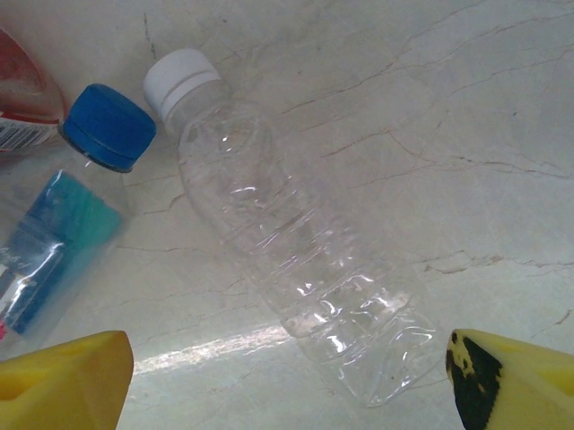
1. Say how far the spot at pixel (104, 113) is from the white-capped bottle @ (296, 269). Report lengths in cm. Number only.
11.0
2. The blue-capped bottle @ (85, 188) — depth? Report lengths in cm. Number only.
17.6
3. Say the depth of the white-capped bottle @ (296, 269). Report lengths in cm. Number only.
17.9
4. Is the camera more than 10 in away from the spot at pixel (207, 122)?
No.
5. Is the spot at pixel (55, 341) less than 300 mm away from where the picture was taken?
Yes.
